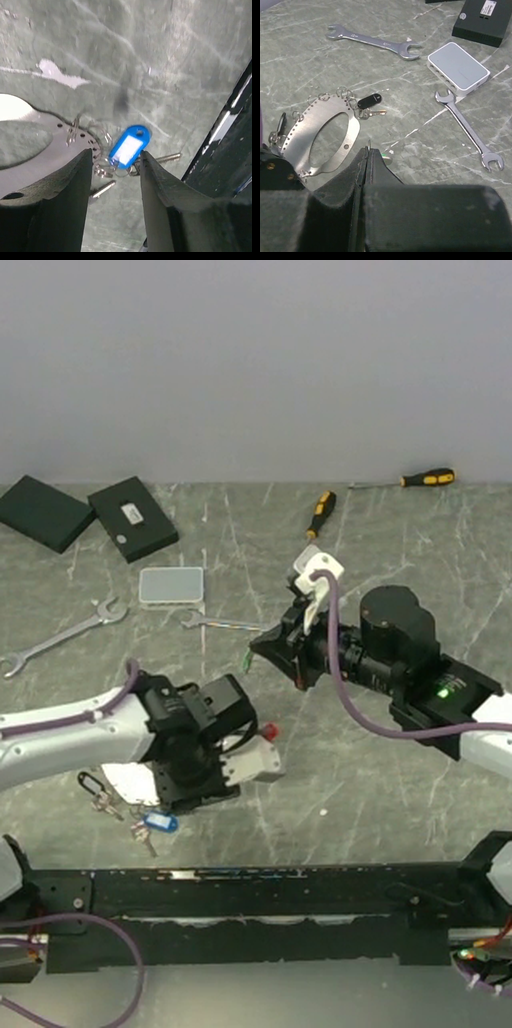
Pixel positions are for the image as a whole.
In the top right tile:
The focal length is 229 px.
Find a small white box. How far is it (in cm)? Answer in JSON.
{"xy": [458, 67], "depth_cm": 42.7}
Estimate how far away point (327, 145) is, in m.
0.408
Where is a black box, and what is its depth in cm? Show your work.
Location: (483, 21)
Endpoints: (460, 12), (508, 24)
Apparent size = sqrt((508 - 460)**2 + (24 - 12)**2) = 49 px
Physical size ~ 9.9 cm
Depth = focal length * physical size / apparent size = 229 * 9.9 / 49 = 46.3 cm
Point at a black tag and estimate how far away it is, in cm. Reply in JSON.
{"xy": [369, 100], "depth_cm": 43.5}
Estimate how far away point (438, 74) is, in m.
0.442
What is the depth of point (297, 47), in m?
0.520
